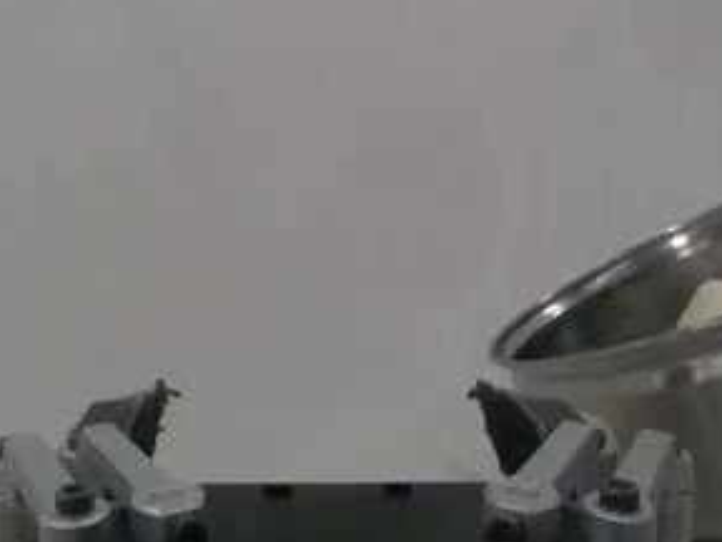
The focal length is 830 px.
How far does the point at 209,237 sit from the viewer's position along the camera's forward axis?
645 millimetres

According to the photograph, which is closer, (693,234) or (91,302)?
(693,234)

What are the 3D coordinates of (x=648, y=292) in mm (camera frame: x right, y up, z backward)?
(161, -11, -486)

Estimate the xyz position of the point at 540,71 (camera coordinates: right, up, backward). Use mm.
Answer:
(147, 166, -692)

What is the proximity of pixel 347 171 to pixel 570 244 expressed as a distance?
19.2 centimetres

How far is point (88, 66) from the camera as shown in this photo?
630 mm

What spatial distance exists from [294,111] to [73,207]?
19.1cm

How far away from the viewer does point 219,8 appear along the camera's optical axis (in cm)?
64.8

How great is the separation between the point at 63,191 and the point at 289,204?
0.585ft

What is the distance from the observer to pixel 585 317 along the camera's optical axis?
0.467 m

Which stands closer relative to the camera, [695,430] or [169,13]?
[695,430]

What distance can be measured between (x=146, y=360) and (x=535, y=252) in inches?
12.74

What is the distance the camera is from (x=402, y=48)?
67.3 centimetres

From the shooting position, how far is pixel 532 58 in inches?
27.23

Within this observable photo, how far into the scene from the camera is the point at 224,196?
0.647 meters

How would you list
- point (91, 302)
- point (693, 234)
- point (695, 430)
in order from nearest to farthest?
point (695, 430) < point (693, 234) < point (91, 302)

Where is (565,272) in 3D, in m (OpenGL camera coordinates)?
(0.164, 0.000, -0.693)

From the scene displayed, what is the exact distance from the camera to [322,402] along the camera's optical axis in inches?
26.02

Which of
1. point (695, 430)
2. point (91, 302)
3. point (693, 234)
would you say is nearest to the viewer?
point (695, 430)

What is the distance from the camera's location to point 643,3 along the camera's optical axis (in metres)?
0.707

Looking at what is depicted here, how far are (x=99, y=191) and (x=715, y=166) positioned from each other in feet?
1.665

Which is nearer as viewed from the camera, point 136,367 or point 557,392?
point 557,392

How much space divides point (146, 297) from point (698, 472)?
0.454 metres
